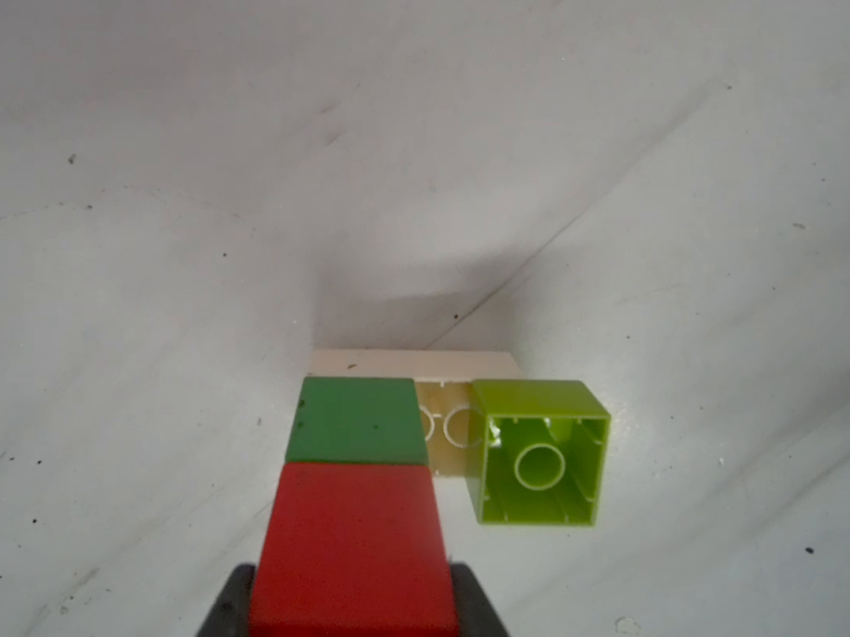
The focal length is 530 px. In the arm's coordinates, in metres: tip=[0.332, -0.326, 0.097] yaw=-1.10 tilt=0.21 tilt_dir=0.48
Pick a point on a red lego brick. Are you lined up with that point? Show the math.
Red lego brick: at (354, 609)
Going straight down, the gripper lands at: (356, 597)
Offset right in the image ≈ 0.000 m
Offset up in the image ≈ 0.016 m, ignoring height (the point only appears below the landing spot because of the viewpoint)
Image right, in the arm's axes = (cos(yaw), sin(yaw)) = (cos(-1.10), sin(-1.10)) = (0.454, -0.891)
Image up, in the arm's axes = (-sin(yaw), cos(yaw)) = (0.891, 0.454)
Move = offset right · image right + offset up · image up = 0.000 · (0.454, -0.891) + 0.016 · (0.891, 0.454) = (0.014, 0.007) m
Target = tip + move = (0.332, -0.326) + (0.014, 0.007) = (0.346, -0.319) m
Distance to move = √(0.014² + 0.007²) = 0.016 m
Lined up (within 0.02 m)? 0.016 < 0.02, so yes
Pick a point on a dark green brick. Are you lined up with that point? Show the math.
Dark green brick: at (338, 434)
Going straight down, the gripper lands at: (356, 597)
Offset right in the image ≈ -0.004 m
Offset up in the image ≈ 0.019 m
Image right, in the arm's axes = (cos(yaw), sin(yaw)) = (cos(-1.10), sin(-1.10)) = (0.454, -0.891)
Image up, in the arm's axes = (-sin(yaw), cos(yaw)) = (0.891, 0.454)
Move = offset right · image right + offset up · image up = -0.004 · (0.454, -0.891) + 0.019 · (0.891, 0.454) = (0.015, 0.012) m
Target = tip + move = (0.332, -0.326) + (0.015, 0.012) = (0.347, -0.314) m
Distance to move = √(0.015² + 0.012²) = 0.019 m
Lined up (within 0.02 m)? 0.019 < 0.02, so yes
